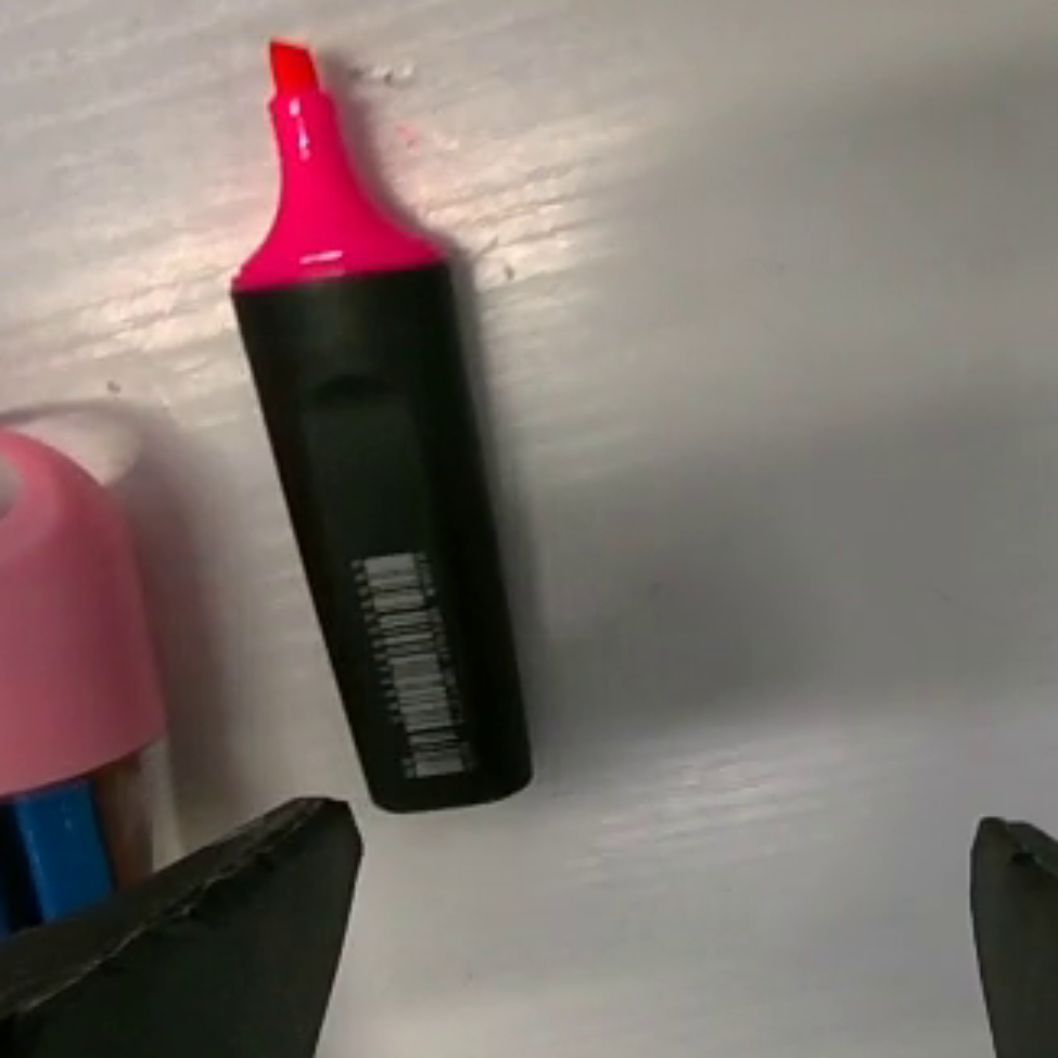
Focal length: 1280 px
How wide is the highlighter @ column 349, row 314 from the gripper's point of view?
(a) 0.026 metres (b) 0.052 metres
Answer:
(a)
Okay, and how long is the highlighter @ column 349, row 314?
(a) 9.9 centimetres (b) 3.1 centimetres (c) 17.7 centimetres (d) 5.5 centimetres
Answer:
(a)
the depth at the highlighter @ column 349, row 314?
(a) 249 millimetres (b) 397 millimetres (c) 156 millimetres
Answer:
(c)
